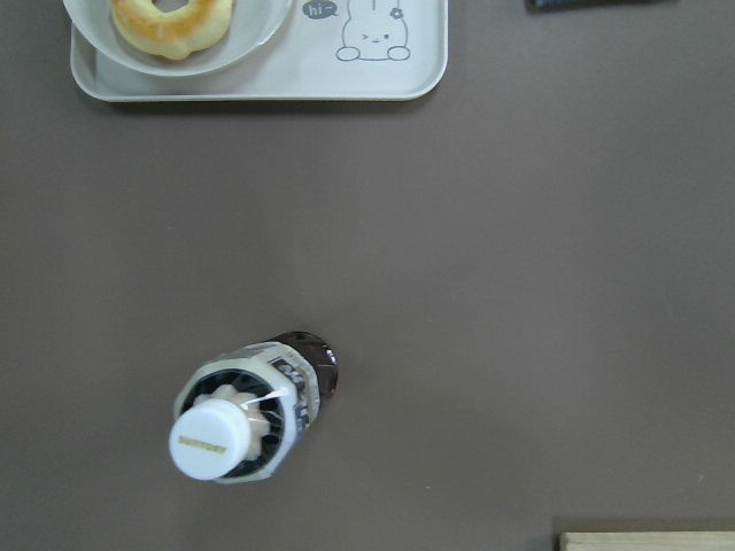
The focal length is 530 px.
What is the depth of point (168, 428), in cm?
43.1
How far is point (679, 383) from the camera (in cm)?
41.2
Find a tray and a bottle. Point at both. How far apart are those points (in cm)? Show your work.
Tray: pixel (319, 56), depth ~ 43.6 cm
Bottle: pixel (248, 404), depth ~ 24.6 cm
Gap in the image plane ~ 23.9 cm
Depth gap = 43.6 - 24.6 = 19.0 cm
Distance = sqrt(gap in the image plane**2 + depth gap**2) = sqrt(23.9**2 + 19.0**2) = 30.5 cm
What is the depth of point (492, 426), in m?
0.418
